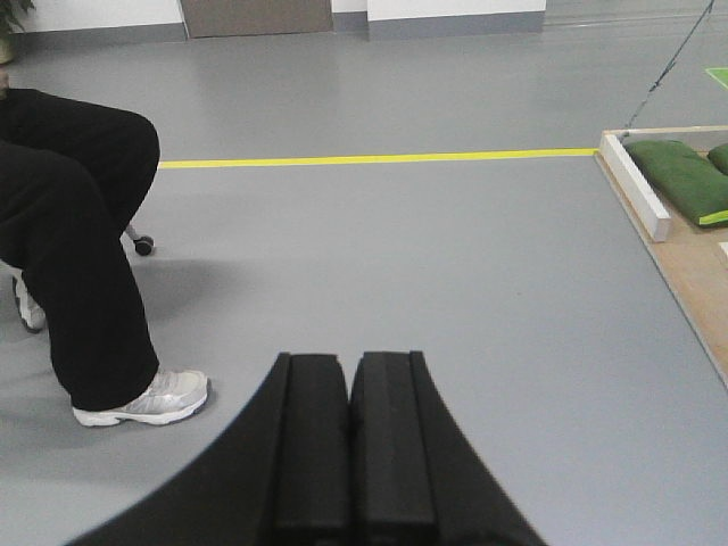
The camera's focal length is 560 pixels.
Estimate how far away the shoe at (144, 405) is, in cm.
111.1
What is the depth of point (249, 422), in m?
0.107
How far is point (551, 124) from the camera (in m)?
2.151
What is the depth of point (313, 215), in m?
1.775
